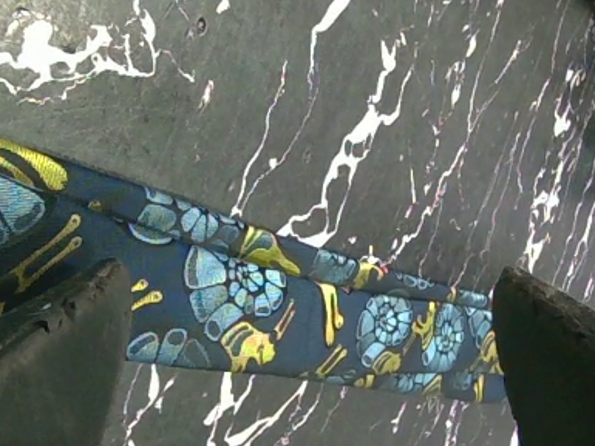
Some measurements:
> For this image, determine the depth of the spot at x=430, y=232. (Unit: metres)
0.305 metres
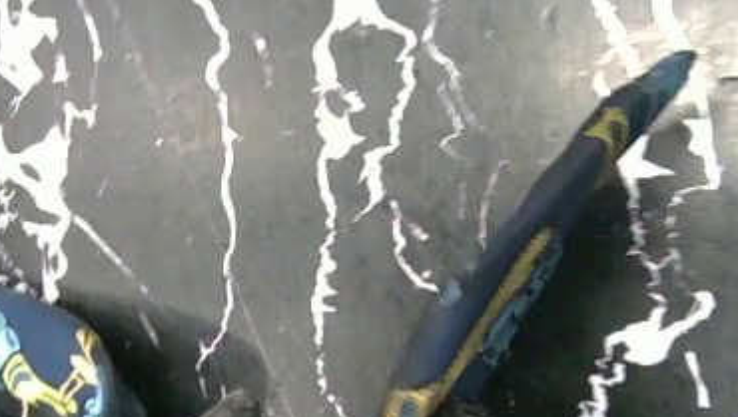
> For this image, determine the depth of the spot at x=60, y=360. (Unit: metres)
0.226 metres
